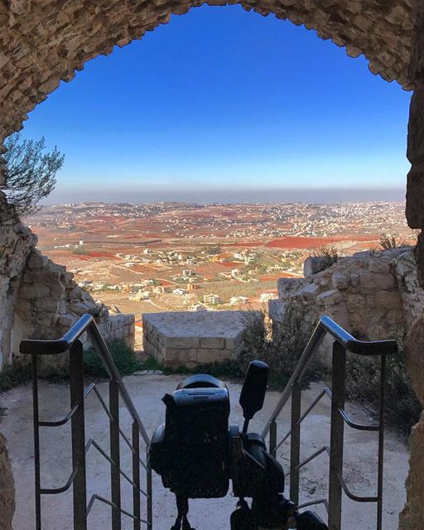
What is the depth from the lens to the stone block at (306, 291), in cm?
661.7
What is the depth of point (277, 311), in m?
7.21
